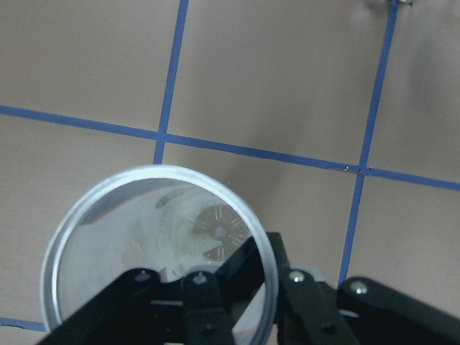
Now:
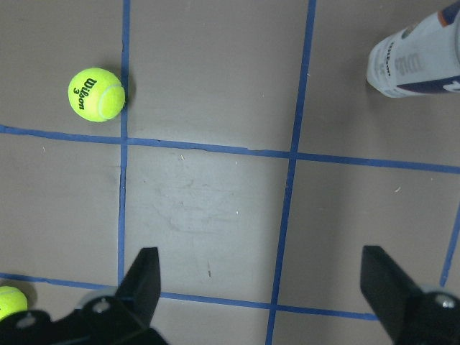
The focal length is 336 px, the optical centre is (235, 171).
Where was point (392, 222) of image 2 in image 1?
out of view
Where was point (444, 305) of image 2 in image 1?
on the gripper
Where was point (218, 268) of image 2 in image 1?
out of view
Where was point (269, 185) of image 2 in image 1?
out of view
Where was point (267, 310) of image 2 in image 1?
out of view
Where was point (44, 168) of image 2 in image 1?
out of view
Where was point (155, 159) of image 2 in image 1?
out of view
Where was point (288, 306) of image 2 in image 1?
out of view
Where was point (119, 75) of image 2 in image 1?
out of view
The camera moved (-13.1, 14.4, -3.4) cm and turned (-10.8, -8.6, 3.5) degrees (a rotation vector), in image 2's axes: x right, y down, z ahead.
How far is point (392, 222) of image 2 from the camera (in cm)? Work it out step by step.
Same point in image 1: out of view, so can't triangulate
Estimated depth ≈ 47.4 cm
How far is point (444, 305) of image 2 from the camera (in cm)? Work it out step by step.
Same point in image 1: it moves with the camera, so can't triangulate
Estimated depth ≈ 9.5 cm
